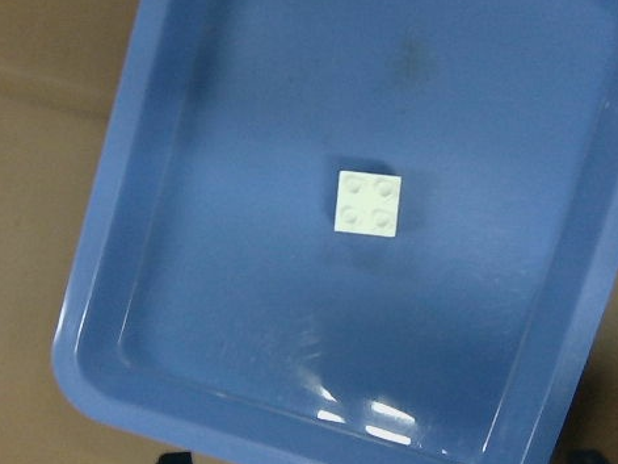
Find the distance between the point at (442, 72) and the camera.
Approx. 32.7 cm.
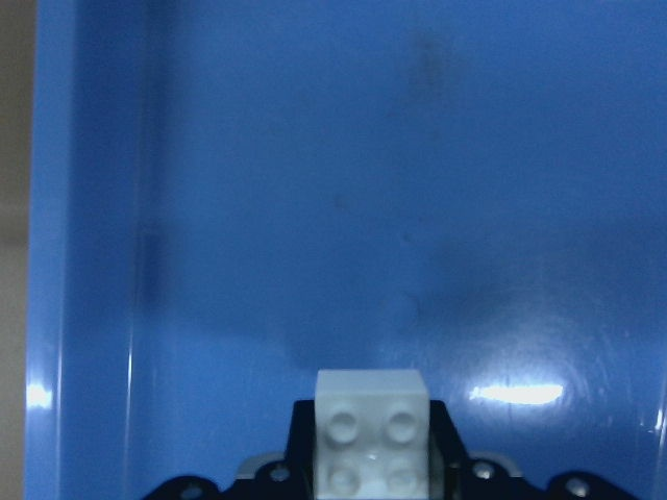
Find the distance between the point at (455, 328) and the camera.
Approx. 19.3 cm.
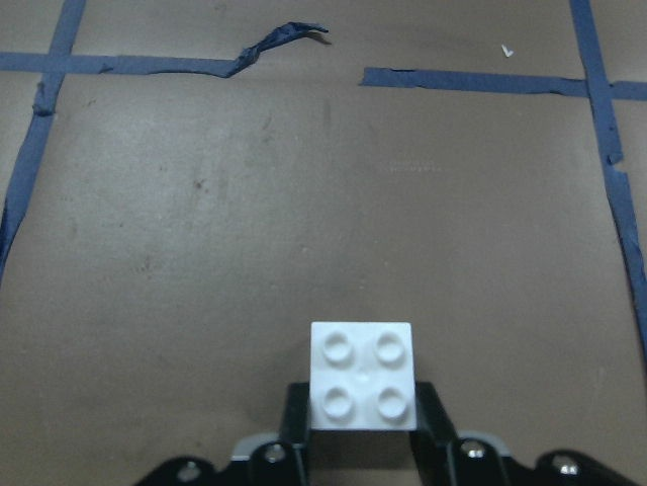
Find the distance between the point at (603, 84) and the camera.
Approx. 21.2 cm.
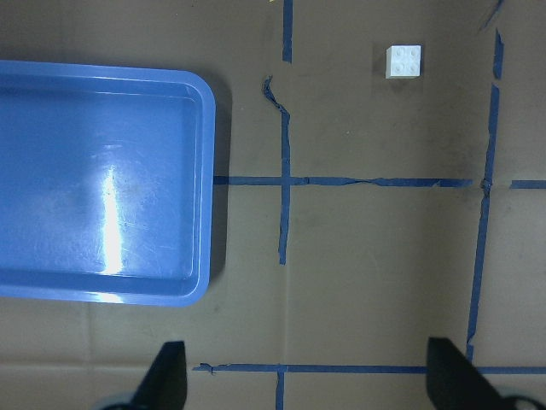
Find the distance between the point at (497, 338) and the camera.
Approx. 49.8 cm.
